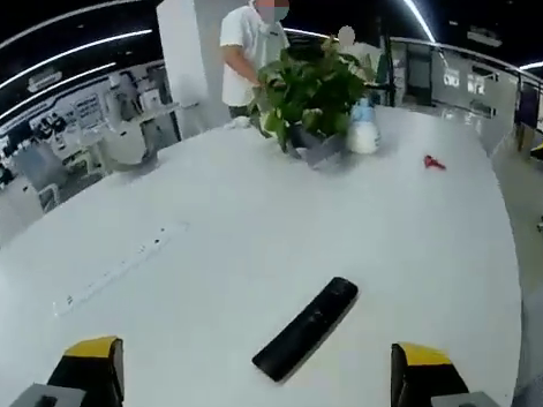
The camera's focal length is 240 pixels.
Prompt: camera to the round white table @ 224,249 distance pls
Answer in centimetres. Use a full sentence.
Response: The round white table @ 224,249 is at a depth of 37.0 centimetres.

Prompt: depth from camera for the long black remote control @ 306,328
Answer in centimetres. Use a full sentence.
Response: From the lens, the long black remote control @ 306,328 is about 23.2 centimetres away.

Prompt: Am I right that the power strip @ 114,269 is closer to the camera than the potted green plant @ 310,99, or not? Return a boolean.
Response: true

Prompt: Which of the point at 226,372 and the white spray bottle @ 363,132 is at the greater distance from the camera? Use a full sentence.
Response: Between the point at 226,372 and the white spray bottle @ 363,132, the object deeper in the scene is the white spray bottle @ 363,132.

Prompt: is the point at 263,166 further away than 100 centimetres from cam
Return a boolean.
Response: false

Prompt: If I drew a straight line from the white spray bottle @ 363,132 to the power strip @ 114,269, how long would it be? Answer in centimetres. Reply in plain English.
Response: Straight-line distance, the white spray bottle @ 363,132 to the power strip @ 114,269: 66.0 centimetres.

